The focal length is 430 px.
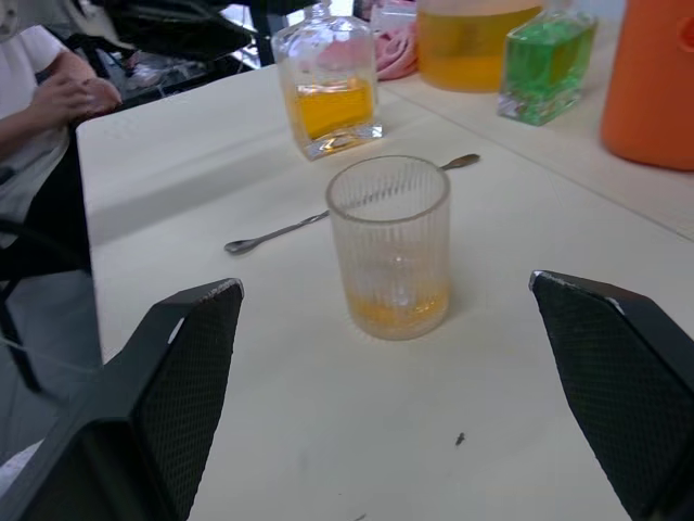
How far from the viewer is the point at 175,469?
6.5 centimetres

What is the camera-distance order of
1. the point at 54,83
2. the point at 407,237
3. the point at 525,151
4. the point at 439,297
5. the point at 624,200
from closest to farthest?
the point at 407,237 → the point at 439,297 → the point at 624,200 → the point at 525,151 → the point at 54,83

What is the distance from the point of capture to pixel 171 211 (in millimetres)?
413

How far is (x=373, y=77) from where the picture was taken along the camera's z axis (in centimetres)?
43.2

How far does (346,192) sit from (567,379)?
0.579 ft

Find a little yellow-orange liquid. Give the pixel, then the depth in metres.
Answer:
(396, 313), 0.244 metres

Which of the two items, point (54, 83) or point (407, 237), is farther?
point (54, 83)

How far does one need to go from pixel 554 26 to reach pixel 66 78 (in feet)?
3.01

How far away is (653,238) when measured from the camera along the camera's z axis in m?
0.30

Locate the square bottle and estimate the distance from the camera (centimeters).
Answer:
(328,81), 41.4 centimeters

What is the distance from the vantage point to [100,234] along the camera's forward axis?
399mm

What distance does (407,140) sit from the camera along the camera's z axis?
0.46 meters

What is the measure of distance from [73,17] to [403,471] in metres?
0.33

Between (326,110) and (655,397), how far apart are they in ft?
1.34

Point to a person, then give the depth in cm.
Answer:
(43, 98), 85.6 cm

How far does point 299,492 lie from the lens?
0.20 metres

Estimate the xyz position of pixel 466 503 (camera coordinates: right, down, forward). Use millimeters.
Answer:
(54, 111, 190)

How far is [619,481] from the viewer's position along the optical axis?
2.85 inches

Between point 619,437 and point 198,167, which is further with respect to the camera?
point 198,167

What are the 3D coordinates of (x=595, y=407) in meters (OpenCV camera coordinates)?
(0.046, 0.028, 0.078)
